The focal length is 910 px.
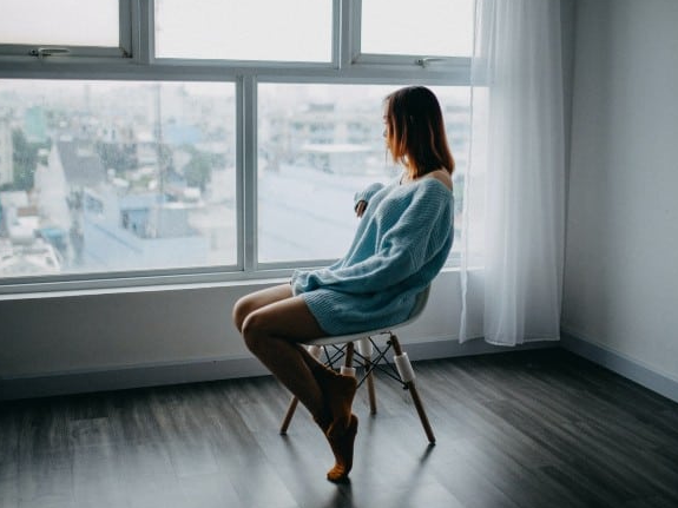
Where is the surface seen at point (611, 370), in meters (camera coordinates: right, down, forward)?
(1.23, 0.53, 4.05)

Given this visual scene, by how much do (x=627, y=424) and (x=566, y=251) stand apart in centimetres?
116

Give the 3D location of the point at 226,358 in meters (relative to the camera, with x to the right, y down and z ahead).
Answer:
(-0.48, 0.45, 3.92)

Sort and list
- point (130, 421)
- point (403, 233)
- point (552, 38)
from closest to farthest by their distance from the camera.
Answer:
point (403, 233)
point (130, 421)
point (552, 38)

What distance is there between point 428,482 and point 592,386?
1.25m

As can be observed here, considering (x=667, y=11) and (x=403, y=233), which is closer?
(x=403, y=233)

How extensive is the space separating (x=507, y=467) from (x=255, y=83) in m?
1.92

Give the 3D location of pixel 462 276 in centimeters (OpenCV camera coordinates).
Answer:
(57, 10, 415)

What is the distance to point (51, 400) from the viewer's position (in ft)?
12.0

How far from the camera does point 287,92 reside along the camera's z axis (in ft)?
13.0

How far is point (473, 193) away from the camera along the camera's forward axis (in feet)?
13.5

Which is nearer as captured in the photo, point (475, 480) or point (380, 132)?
point (475, 480)

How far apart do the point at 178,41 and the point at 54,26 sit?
48 cm

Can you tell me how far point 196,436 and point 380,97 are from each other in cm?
175

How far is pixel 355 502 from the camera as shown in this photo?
2.75 metres

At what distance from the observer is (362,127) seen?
13.5 ft

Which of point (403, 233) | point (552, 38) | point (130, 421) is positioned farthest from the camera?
point (552, 38)

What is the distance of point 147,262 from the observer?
3.86 m

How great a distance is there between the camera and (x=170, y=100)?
379 centimetres

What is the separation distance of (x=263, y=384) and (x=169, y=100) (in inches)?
49.1

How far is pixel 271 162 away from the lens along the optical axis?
13.1 feet

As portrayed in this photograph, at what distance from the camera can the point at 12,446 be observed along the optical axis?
10.5 ft

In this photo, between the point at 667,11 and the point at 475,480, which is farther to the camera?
the point at 667,11
